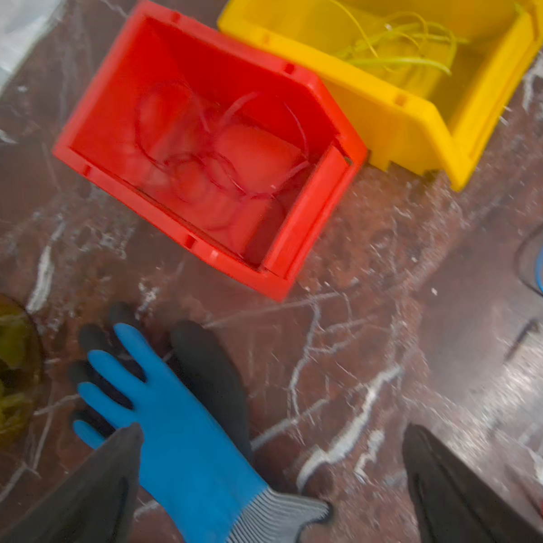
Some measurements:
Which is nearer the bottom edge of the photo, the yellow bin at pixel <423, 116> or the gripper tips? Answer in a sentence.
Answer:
The gripper tips are nearer the bottom of the photo than the yellow bin at pixel <423, 116>.
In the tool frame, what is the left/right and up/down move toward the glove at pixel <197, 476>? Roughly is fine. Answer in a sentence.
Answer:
The gripper should go 5 cm to the left and 13 cm down.
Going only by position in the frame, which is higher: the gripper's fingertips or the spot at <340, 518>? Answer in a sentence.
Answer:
In the frame, the gripper's fingertips appear higher than the spot at <340, 518>.
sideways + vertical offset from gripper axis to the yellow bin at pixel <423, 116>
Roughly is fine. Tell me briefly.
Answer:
Shift 8 cm to the right and 8 cm up.
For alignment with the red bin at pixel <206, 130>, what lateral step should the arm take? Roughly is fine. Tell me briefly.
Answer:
Just about 6 cm to the left.
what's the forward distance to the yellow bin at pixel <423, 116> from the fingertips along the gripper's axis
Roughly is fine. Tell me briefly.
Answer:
Roughly 12 cm ahead of the tips.
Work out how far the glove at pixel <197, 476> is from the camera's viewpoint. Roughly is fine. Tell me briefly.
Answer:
Roughly 21 cm from the viewpoint.
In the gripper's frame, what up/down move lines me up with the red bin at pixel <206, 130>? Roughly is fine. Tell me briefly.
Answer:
Go 7 cm up.
